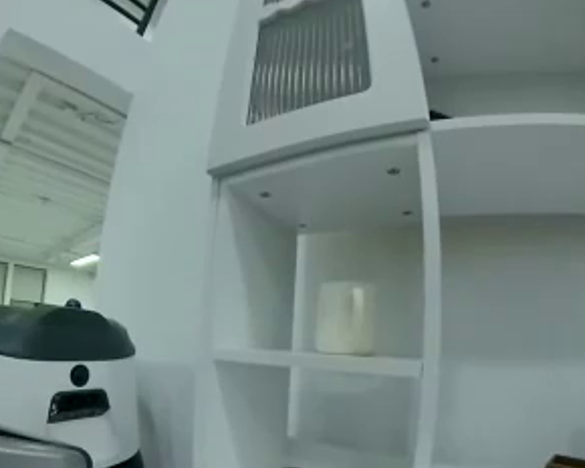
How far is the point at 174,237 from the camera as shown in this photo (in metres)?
1.004

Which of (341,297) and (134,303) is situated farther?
(134,303)

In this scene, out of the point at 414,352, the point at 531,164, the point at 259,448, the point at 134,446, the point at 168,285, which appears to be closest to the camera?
the point at 531,164

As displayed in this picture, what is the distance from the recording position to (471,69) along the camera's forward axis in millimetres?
573

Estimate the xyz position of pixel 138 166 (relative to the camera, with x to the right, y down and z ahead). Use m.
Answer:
(-0.681, -0.328, 1.322)

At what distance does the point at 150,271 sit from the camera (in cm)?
103.7

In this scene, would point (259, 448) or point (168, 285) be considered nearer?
point (259, 448)

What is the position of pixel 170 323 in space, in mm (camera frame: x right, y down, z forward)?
(-392, 272, 898)

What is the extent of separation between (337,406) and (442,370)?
0.731 ft

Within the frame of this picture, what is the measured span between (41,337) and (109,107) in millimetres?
1613

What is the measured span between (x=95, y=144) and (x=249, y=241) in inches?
97.73

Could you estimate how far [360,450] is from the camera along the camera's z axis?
438mm

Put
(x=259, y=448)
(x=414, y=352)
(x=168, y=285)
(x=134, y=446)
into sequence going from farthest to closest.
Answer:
(x=168, y=285) > (x=134, y=446) > (x=414, y=352) > (x=259, y=448)

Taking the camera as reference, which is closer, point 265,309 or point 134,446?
point 265,309

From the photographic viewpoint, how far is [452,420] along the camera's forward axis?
424 mm

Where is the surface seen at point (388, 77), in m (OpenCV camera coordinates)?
(0.112, -0.190, 0.359)

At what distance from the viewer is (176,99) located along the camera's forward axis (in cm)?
129.2

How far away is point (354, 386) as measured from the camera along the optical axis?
21.46 inches

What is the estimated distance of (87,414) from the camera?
549 millimetres

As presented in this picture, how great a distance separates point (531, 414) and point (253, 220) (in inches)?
21.90

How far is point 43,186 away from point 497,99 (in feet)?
12.133

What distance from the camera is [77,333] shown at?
602 mm

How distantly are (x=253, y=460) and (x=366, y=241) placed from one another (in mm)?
465
